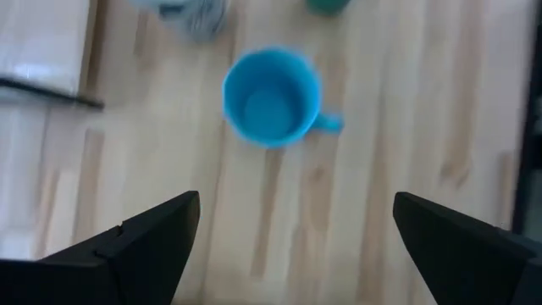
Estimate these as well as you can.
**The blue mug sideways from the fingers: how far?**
12 mm left

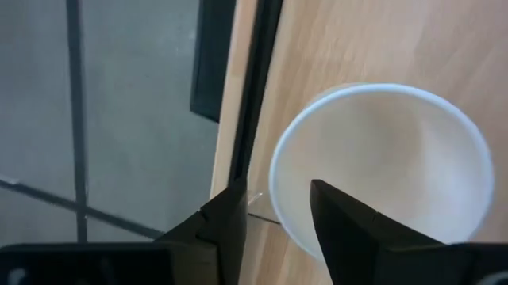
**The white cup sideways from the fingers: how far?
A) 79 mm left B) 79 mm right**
B) 79 mm right

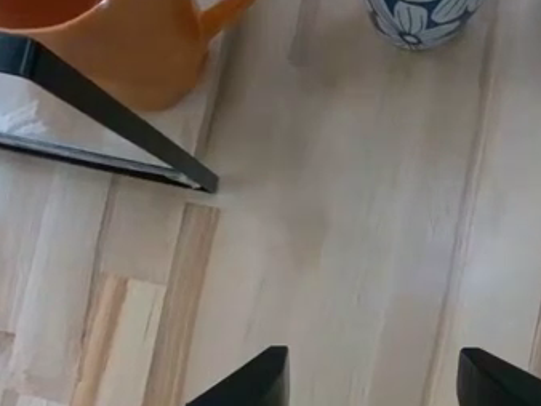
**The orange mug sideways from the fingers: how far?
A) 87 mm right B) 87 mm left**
B) 87 mm left

